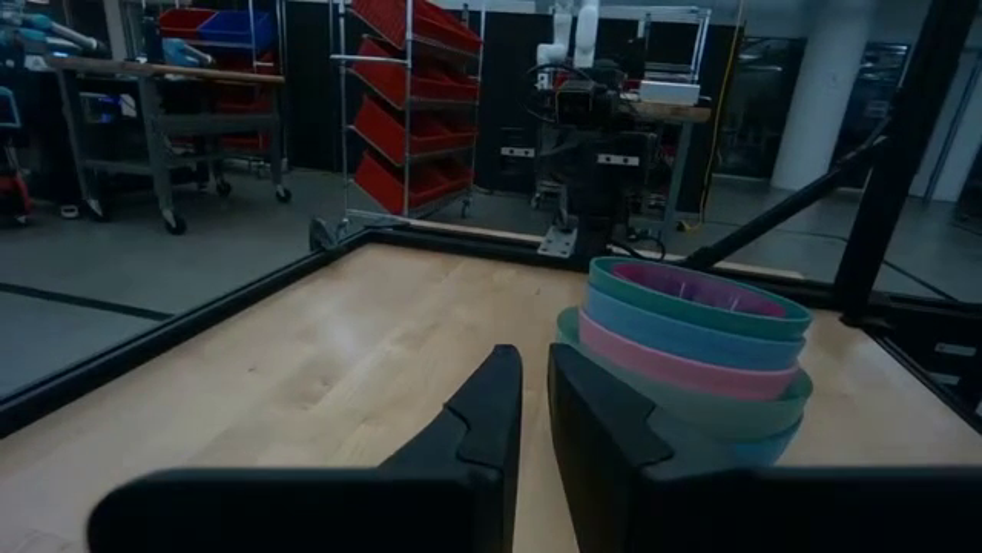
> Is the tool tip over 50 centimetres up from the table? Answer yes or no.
no
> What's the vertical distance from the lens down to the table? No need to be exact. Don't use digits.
twenty-five centimetres
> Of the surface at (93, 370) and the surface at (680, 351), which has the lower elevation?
the surface at (93, 370)
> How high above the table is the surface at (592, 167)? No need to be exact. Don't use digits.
eighteen centimetres
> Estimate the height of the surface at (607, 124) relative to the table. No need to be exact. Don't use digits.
twenty-two centimetres
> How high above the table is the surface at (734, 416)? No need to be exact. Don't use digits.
eight centimetres
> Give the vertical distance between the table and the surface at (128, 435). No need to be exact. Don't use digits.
zero centimetres
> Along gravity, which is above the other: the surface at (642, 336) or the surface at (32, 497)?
the surface at (642, 336)
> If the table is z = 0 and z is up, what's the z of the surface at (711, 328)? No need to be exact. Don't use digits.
thirteen centimetres
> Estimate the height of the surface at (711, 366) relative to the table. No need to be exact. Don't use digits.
eleven centimetres
